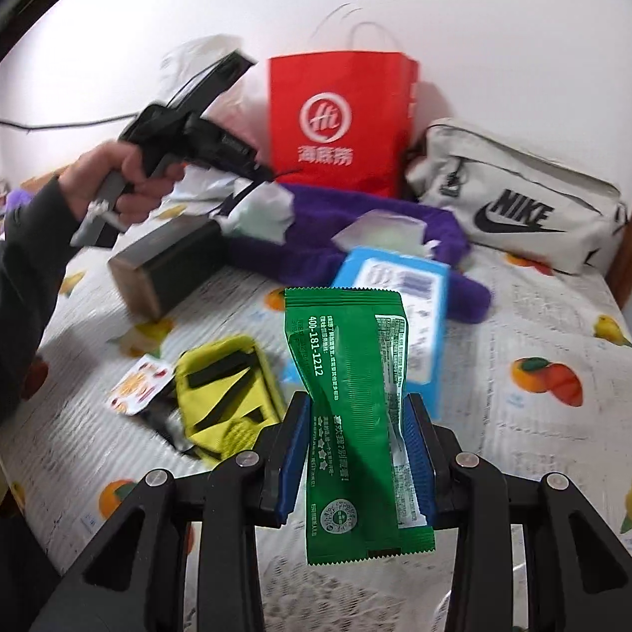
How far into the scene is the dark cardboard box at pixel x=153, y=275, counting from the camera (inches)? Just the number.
9.5

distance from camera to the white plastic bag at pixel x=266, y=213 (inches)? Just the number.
14.7

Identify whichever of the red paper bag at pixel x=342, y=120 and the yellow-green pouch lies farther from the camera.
red paper bag

